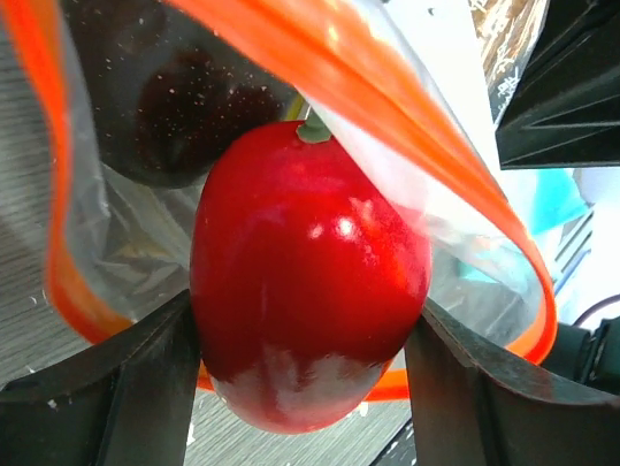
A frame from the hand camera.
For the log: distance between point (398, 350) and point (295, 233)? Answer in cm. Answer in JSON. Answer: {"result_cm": 4.9}
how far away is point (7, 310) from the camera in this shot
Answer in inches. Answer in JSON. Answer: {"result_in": 5.1}
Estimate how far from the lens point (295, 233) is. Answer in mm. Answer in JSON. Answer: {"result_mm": 96}
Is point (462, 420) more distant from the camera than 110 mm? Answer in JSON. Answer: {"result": false}
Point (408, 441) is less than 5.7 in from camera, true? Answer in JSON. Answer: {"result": false}
